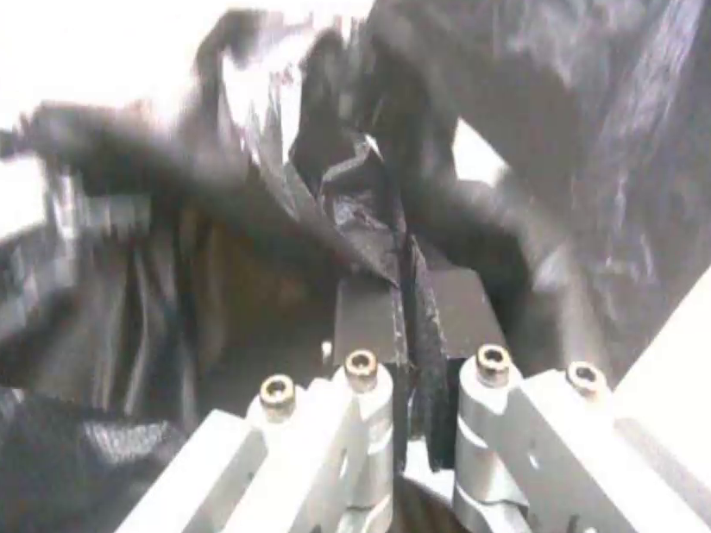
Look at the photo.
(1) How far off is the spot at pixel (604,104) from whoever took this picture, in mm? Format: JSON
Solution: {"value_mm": 287}
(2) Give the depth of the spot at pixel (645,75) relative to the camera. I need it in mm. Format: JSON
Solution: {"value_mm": 275}
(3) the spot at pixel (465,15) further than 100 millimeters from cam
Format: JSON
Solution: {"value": true}
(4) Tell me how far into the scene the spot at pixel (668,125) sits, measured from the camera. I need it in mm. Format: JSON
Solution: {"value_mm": 277}
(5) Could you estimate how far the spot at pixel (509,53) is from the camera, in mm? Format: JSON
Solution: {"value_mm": 299}
